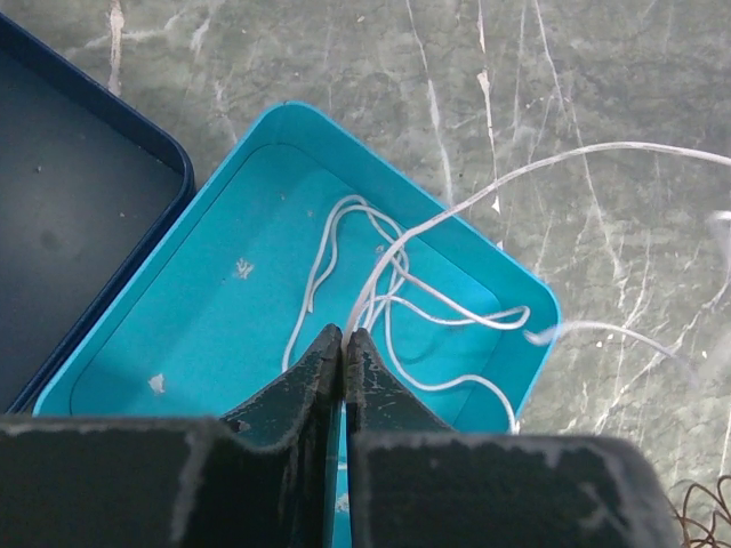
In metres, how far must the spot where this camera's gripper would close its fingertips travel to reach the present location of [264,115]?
0.12

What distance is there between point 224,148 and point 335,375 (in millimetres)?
202

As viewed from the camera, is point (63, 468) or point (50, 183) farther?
point (50, 183)

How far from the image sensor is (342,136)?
234 millimetres

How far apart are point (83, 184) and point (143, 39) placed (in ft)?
0.28

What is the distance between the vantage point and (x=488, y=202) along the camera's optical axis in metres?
0.32

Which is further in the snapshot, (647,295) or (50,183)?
(647,295)

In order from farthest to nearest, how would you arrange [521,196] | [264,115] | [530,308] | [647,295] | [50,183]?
[647,295] > [521,196] > [530,308] > [50,183] > [264,115]

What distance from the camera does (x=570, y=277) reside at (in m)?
0.33

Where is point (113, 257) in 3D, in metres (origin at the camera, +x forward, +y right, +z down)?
(0.247, -0.127, -0.008)

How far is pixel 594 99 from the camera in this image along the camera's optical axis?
1.152 feet

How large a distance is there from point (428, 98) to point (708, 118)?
24.0cm

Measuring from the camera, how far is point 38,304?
236mm

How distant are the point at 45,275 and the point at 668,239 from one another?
0.40 m

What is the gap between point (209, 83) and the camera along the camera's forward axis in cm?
27.4

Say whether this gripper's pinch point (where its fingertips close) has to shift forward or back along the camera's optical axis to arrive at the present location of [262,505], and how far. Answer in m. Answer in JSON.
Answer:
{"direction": "back", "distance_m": 0.099}

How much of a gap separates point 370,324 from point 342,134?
10.6 cm

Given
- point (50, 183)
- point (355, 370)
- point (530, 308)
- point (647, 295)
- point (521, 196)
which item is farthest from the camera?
point (647, 295)

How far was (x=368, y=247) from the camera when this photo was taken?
286 mm

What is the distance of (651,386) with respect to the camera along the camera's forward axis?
337 mm

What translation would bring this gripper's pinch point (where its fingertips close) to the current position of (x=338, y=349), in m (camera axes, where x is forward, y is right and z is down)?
(-0.029, -0.001, 0.000)

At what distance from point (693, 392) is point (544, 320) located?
6.72 inches

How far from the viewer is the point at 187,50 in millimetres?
273

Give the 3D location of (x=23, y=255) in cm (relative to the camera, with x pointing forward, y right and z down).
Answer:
(23.7, -16.5, -0.9)

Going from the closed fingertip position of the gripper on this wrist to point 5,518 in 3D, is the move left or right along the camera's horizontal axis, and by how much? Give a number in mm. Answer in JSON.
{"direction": "left", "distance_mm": 17}

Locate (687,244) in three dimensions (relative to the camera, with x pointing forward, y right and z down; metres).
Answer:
(0.361, 0.238, -0.022)

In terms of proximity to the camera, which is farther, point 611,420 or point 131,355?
point 611,420
